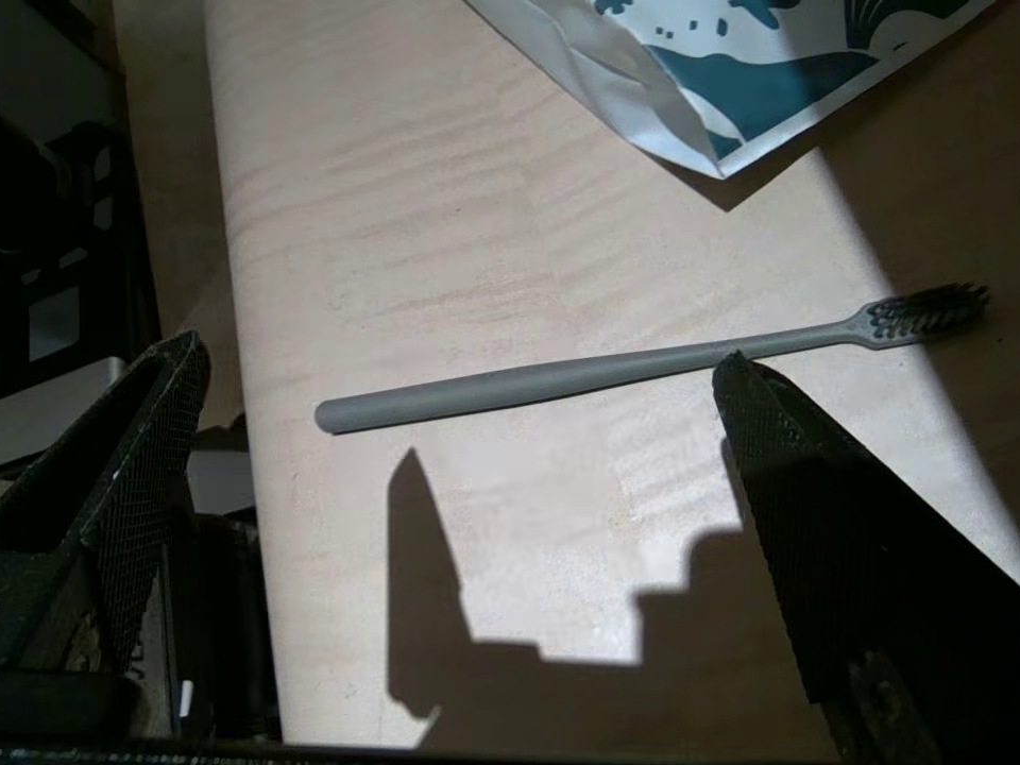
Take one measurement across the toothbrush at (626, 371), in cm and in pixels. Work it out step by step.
Physical size ≈ 17.7 cm
Edge pixels: (321, 428), (987, 304)
Size in the image = sqrt((987 - 321)^2 + (428 - 304)^2) = 677 px
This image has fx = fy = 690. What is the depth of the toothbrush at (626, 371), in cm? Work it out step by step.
Depth = focal length * physical size / size in the image = 690 * 17.7 / 677 = 18.0 cm
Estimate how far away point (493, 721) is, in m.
0.182
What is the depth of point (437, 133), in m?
0.248
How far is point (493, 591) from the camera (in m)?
0.191
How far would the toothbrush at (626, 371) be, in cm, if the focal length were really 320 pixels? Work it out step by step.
Depth = focal length * physical size / size in the image = 320 * 17.7 / 677 = 8.4 cm
